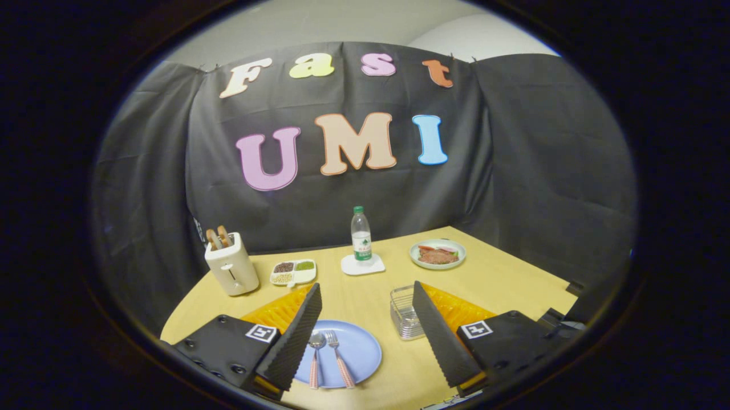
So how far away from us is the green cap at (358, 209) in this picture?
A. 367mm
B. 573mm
B
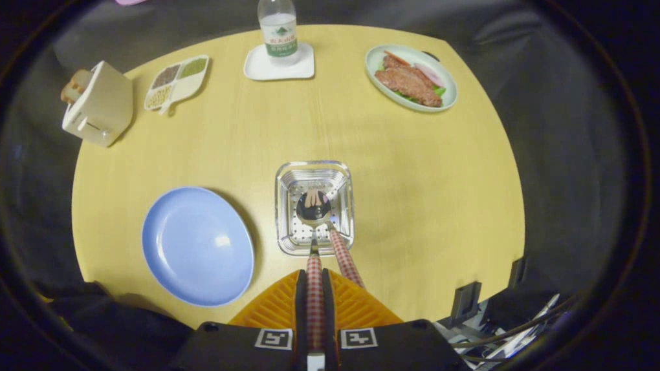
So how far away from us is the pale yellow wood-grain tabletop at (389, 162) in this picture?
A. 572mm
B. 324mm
B
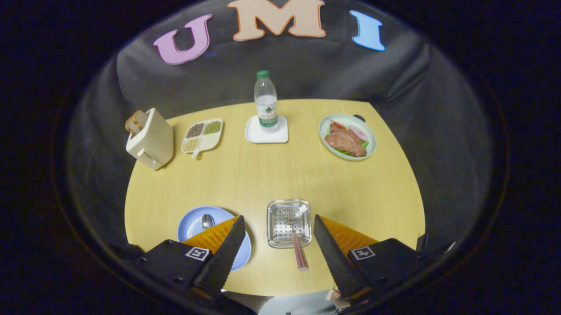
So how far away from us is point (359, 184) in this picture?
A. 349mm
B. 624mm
A
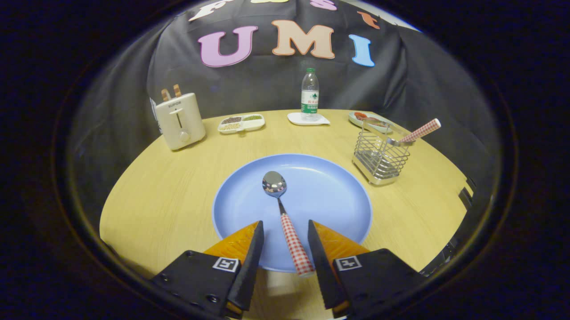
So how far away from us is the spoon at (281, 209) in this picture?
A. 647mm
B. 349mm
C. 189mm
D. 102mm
C
